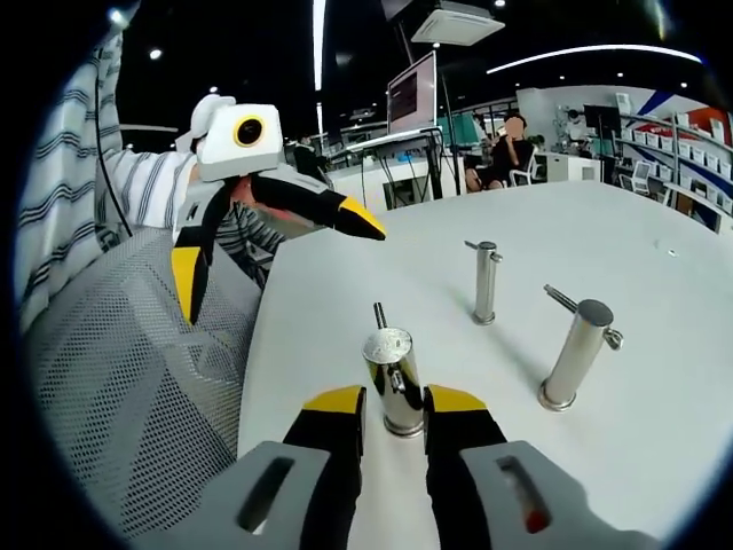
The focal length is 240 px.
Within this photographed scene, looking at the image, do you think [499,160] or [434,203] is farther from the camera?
[499,160]

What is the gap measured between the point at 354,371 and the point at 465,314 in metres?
0.099

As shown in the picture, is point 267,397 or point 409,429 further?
point 267,397

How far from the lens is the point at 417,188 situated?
2254 millimetres

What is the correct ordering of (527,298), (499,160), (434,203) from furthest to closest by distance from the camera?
(499,160), (434,203), (527,298)

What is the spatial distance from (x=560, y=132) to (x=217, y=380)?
19.634 feet

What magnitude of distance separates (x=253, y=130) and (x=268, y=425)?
218 millimetres

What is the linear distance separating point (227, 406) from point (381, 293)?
18.3cm

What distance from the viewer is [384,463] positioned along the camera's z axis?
9.8 centimetres

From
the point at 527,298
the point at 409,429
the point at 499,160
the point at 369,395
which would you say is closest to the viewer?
the point at 409,429

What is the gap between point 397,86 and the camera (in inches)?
25.34

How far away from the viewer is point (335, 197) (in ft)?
0.658

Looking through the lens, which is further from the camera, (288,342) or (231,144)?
(288,342)

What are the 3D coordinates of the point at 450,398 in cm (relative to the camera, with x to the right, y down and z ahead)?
(2.9, 5.0, 9.1)

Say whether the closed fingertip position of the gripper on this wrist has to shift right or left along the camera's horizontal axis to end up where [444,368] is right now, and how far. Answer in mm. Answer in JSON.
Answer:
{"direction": "right", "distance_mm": 37}

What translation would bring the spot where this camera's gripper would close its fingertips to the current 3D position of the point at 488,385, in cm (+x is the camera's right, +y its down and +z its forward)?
(6.1, 0.3, 0.2)

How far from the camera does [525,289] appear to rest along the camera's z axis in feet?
0.651

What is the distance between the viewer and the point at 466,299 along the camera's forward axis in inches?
8.06

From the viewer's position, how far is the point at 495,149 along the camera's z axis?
197.9 cm

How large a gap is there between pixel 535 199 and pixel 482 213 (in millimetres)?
177

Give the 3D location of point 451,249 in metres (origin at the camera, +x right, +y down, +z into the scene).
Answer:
(0.089, -0.039, 0.298)

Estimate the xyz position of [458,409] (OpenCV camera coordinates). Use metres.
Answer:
(0.030, 0.050, 0.081)

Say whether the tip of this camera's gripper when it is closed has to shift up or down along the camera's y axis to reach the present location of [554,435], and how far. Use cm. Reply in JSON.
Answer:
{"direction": "down", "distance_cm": 2.2}

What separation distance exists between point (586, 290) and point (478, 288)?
130 millimetres

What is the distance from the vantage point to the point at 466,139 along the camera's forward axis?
1515 millimetres

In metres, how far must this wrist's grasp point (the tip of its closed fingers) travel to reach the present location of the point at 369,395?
0.022

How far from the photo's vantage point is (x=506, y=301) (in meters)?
0.190
